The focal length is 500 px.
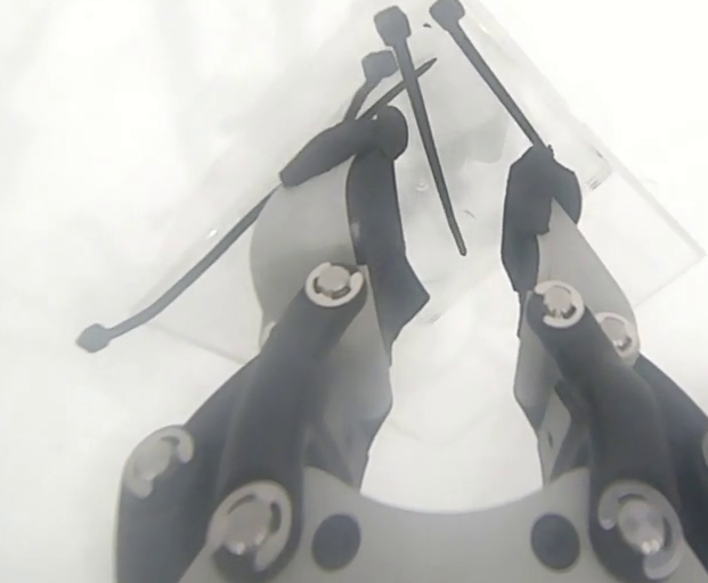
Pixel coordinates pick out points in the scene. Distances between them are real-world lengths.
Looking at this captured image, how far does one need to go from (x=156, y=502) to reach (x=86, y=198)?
3.84 inches

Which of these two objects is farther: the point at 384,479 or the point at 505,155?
the point at 384,479

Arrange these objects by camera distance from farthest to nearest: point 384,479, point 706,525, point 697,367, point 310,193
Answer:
point 384,479 → point 697,367 → point 310,193 → point 706,525

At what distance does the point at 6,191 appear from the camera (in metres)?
0.147

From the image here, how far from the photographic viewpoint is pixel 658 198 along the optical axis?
14.8 centimetres

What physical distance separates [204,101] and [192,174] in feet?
0.071

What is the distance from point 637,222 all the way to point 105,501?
229 millimetres

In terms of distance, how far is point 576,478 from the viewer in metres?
0.067

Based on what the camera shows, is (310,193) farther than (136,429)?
No

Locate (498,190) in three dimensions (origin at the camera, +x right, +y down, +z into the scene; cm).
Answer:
(4.4, -3.1, 14.7)

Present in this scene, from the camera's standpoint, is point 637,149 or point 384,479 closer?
point 637,149

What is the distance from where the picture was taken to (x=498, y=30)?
0.371 ft

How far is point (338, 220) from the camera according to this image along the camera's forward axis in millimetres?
101

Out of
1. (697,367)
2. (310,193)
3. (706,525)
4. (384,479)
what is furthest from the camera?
(384,479)

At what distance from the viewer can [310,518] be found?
70 millimetres

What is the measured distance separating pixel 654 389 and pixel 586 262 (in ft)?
0.093

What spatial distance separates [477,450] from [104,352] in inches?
5.94

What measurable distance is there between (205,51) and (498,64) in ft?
0.236

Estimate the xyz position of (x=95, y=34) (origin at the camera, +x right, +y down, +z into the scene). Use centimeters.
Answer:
(-5.7, -5.9, 11.8)

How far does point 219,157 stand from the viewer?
13.9cm

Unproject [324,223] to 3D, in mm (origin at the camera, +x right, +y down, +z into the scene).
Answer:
(-5, -14, 101)

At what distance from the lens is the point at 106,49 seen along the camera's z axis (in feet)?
0.395

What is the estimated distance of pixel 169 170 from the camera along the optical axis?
142 mm
